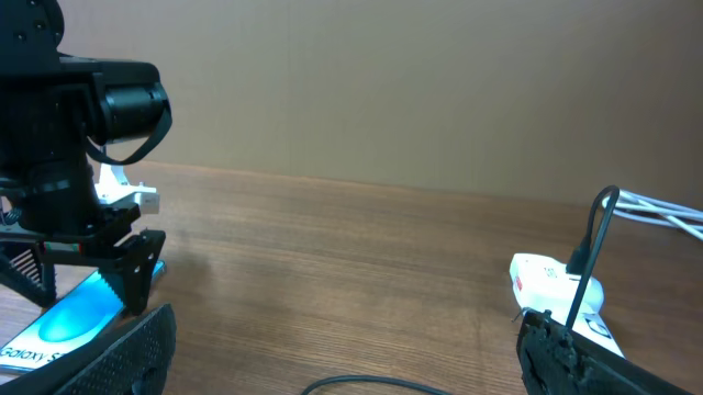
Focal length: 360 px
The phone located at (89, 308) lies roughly 34.4 centimetres from the fingertips.
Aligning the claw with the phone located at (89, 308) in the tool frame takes 24.3 centimetres to the left and 16.1 centimetres down.
